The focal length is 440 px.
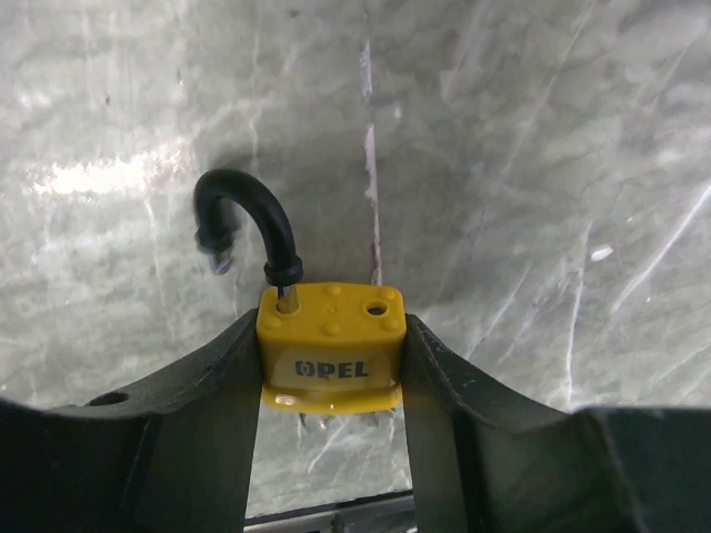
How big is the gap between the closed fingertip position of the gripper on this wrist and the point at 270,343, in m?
0.03

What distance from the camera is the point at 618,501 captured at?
0.03 meters

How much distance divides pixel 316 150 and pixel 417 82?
0.111 ft

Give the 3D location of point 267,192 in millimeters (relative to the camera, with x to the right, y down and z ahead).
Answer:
(-22, -19, 110)

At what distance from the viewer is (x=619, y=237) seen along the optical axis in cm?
15.9

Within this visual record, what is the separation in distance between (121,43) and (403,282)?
0.356 ft

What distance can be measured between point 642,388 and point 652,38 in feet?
0.54

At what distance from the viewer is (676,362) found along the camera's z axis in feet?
0.67

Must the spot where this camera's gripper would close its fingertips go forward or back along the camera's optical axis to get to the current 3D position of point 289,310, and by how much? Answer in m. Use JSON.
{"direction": "back", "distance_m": 0.022}

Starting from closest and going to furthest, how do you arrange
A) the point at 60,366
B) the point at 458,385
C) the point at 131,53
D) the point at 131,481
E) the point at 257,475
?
1. the point at 131,481
2. the point at 458,385
3. the point at 131,53
4. the point at 60,366
5. the point at 257,475

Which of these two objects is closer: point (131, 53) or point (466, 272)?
point (131, 53)

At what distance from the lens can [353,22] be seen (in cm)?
11.0

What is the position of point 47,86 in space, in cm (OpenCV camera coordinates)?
(-7.7, -4.6, 10.8)

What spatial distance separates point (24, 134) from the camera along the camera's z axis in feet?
0.37

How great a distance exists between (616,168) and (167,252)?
0.15 meters

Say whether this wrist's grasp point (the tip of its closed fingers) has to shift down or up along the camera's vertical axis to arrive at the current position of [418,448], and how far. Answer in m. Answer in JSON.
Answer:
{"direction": "down", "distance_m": 0.025}

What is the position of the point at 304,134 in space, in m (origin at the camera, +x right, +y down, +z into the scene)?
(-0.014, -0.038, 0.123)

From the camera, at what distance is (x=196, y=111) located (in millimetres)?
116

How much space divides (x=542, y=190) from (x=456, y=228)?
0.102 ft

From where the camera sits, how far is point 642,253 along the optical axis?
165 mm

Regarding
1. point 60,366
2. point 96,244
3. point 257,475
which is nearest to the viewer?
point 96,244

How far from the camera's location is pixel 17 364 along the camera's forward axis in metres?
0.15

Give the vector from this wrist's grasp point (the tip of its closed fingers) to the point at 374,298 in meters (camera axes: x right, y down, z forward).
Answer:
(0.012, -0.009, -0.016)

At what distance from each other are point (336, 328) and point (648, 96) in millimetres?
118

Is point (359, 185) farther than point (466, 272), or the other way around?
point (466, 272)

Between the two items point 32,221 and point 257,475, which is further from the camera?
point 257,475

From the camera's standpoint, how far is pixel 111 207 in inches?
4.98
